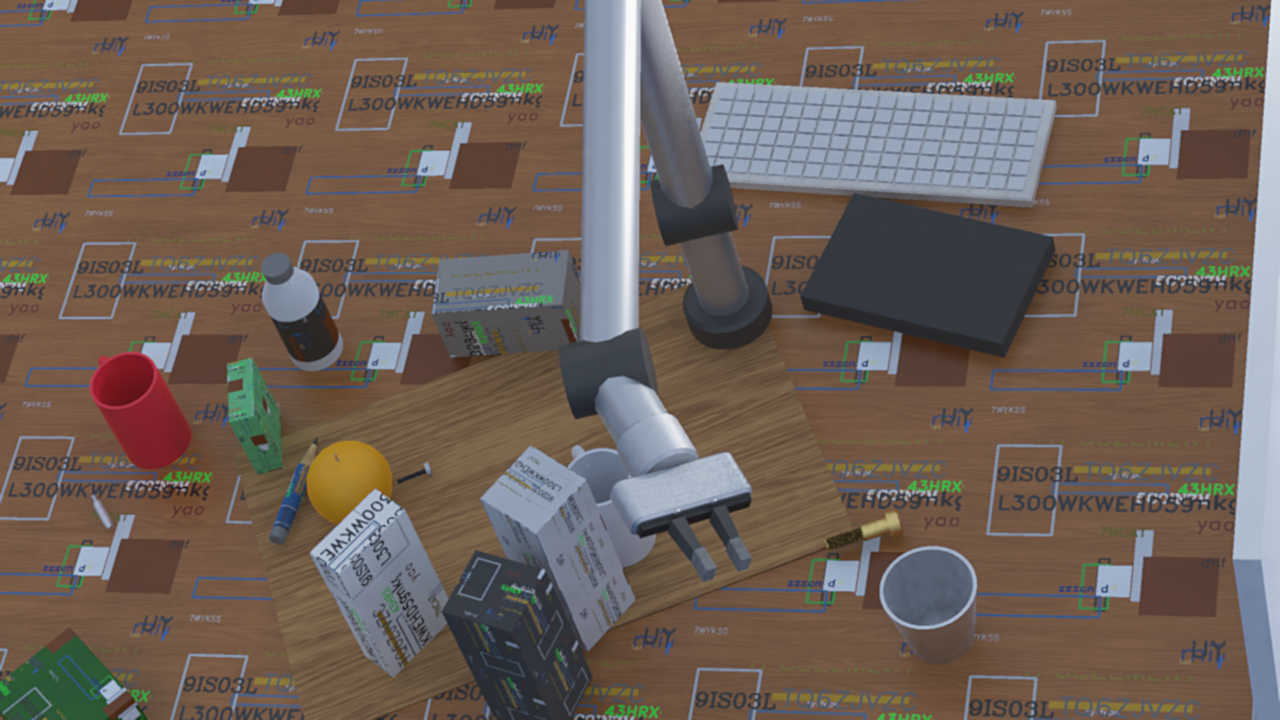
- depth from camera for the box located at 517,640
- It's 286 cm away.
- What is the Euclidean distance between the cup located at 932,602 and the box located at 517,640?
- It's about 39 cm.
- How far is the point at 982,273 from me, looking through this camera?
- Roughly 317 cm from the viewpoint.
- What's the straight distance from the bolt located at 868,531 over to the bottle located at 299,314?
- Best guess: 62 cm.
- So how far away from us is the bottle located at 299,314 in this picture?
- 324 cm.
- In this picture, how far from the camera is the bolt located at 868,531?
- Roughly 302 cm from the viewpoint.
